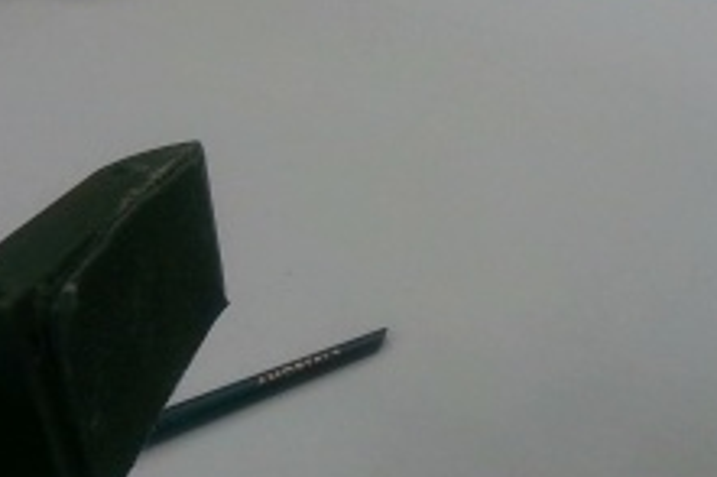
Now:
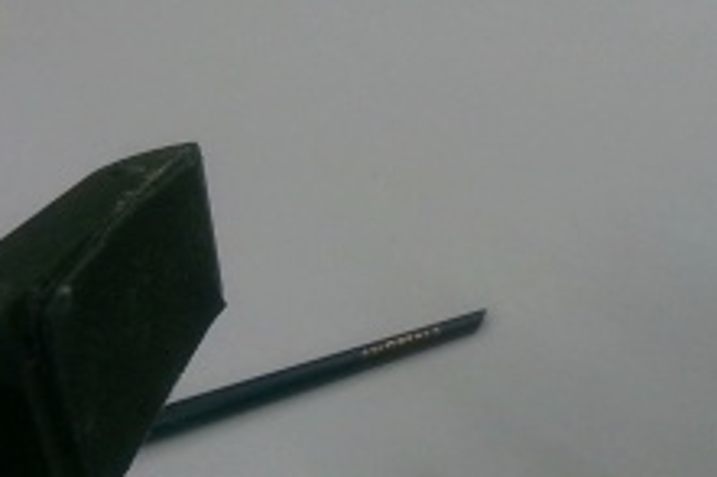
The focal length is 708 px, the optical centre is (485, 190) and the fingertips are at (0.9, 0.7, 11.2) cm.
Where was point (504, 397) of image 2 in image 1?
[411, 411]
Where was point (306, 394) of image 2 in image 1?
[204, 427]
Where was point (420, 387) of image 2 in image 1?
[322, 410]
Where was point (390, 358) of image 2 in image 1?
[288, 385]
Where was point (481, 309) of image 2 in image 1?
[382, 329]
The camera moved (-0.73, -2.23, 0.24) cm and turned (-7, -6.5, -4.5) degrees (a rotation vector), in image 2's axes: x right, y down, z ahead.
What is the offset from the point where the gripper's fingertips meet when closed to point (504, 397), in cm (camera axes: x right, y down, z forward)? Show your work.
Match in image 1: (411, 411)
Lens distortion: small
With the camera's turn undone = (411, 411) rotated by (7, 6.5, 4.5) degrees = (479, 315)
Parallax in y = 315 − 397 = -82 px
Pixels from centre = 315 − 190 = 125 px
Depth = (focal length × move down − pixels from centre × move ahead) ÷ parallax = (708 × (-2.23) − 125 × 0.24) ÷ (-82) = (-1578.84 − 30) ÷ (-82) = -1608.84 ÷ (-82) = 19.6 cm
Right of the camera = (x − centre x) × depth ÷ focal length = (504 − 485) × 19.6 ÷ 708 = 0.5 cm
Down from the camera = (y − centre y) × depth ÷ focal length = (397 − 190) × 19.6 ÷ 708 = 5.7 cm
Offset = (right, down, depth) − fingertips = (0.5, 5.7, 19.6) − (0.9, 0.7, 11.2) = (-0.4, 5.0, 8.4) cm
Between the fingers? no
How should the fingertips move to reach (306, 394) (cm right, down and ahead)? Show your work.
Match in image 1: (204, 427)
Lens distortion: small
With the camera's turn undone = (204, 427) rotated by (7, 6.5, 4.5) degrees = (287, 309)
Parallax in y = 309 − 394 = -85 px
Pixels from centre = 309 − 190 = 119 px
Depth = (focal length × move down − pixels from centre × move ahead) ÷ parallax = (708 × (-2.23) − 119 × 0.24) ÷ (-85) = (-1578.84 − 28.56) ÷ (-85) = -1607.4 ÷ (-85) = 18.9 cm
Right of the camera = (x − centre x) × depth ÷ focal length = (306 − 485) × 18.9 ÷ 708 = -4.8 cm
Down from the camera = (y − centre y) × depth ÷ focal length = (394 − 190) × 18.9 ÷ 708 = 5.4 cm
Offset = (right, down, depth) − fingertips = (-4.8, 5.4, 18.9) − (0.9, 0.7, 11.2) = (-5.7, 4.7, 7.7) cm
Between the fingers? no
